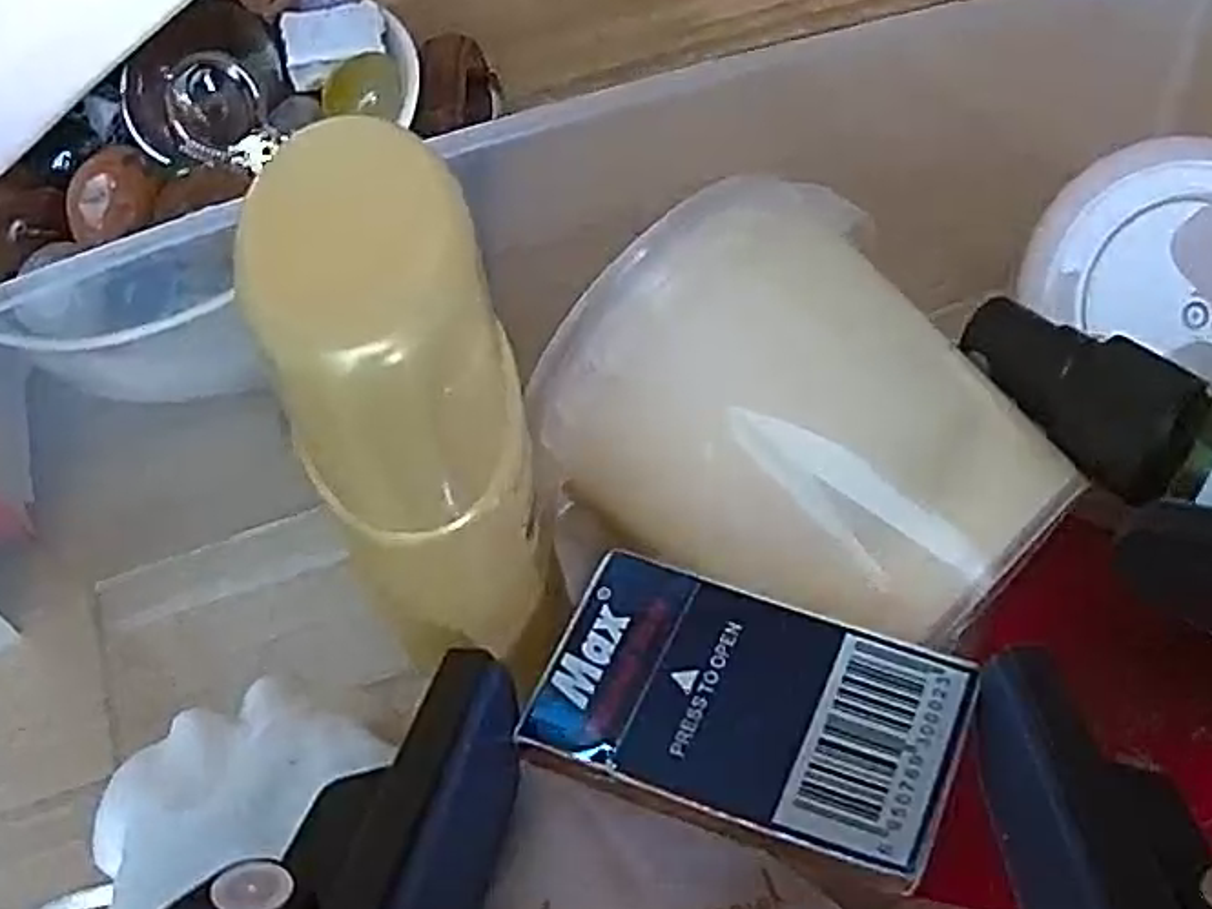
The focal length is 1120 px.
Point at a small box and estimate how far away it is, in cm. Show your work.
Position in the image: (779, 724)
Edge pixels: (557, 646), (950, 781)
Apparent span = √((950 − 557)² + (781 − 646)²) = 416 px
Real span ≈ 4.6 cm
Distance from the camera = focal length × real span ÷ apparent span = 1120 × 4.6 ÷ 416 = 12.4 cm
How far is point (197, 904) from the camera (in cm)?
7.1
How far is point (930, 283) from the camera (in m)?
0.233
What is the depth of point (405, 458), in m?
0.105
